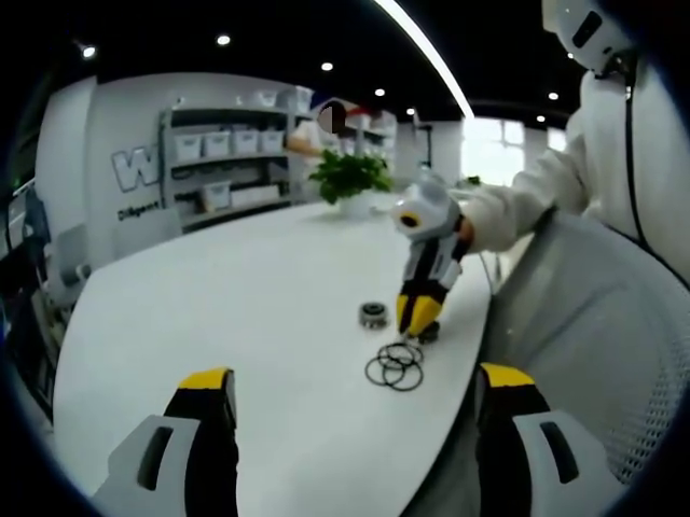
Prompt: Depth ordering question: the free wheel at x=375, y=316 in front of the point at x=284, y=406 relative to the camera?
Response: nope

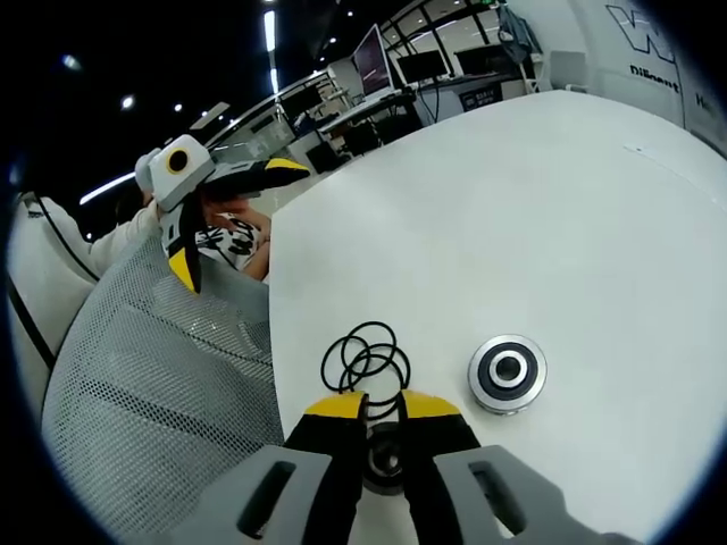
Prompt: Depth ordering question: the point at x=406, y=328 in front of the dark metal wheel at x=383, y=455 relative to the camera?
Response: nope

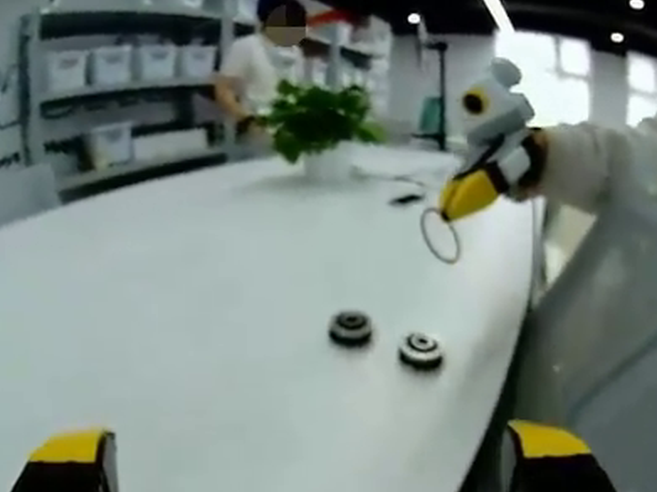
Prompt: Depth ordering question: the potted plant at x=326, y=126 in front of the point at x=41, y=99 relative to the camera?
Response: yep

